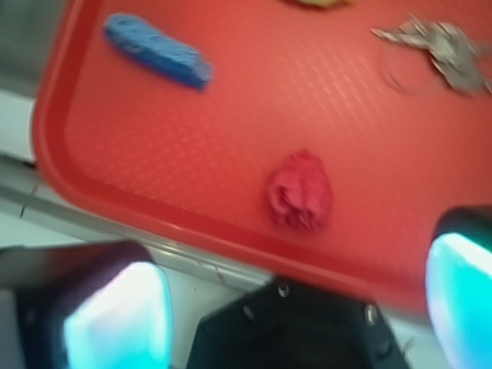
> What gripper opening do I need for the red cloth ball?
around 35 millimetres
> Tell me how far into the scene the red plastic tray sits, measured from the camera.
around 247 millimetres
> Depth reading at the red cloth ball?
around 206 millimetres
